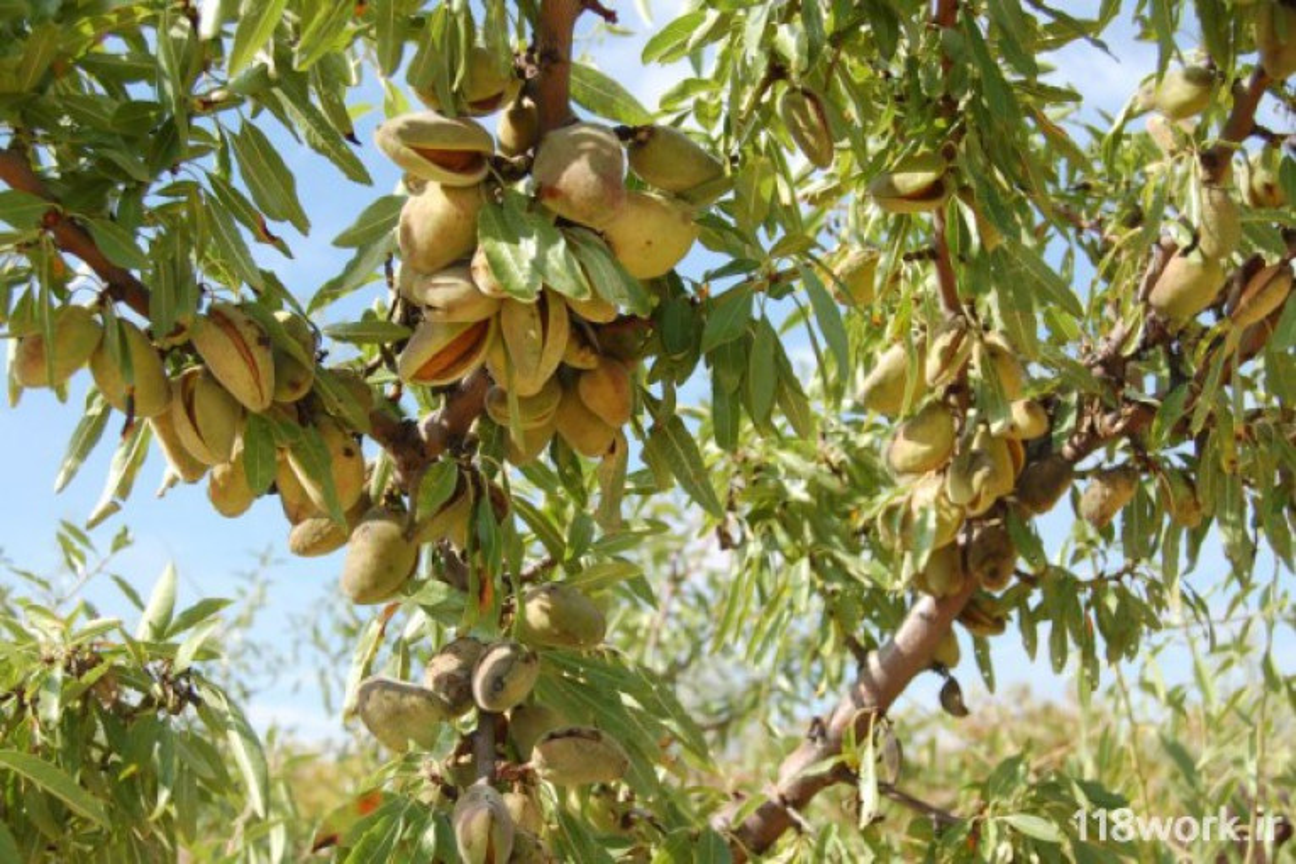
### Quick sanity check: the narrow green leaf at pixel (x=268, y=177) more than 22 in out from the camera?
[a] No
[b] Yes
[b]

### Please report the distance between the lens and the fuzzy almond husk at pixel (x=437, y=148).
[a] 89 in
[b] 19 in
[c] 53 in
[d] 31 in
[d]

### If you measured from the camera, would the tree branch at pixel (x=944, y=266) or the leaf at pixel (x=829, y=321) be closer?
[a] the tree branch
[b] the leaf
[b]

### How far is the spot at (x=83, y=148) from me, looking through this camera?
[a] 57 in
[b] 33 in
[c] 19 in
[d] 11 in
[b]

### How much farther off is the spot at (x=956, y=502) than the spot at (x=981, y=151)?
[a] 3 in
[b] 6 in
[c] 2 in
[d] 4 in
[b]

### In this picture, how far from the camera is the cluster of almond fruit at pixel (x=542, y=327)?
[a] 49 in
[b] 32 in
[b]

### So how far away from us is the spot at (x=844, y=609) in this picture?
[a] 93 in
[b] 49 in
[b]

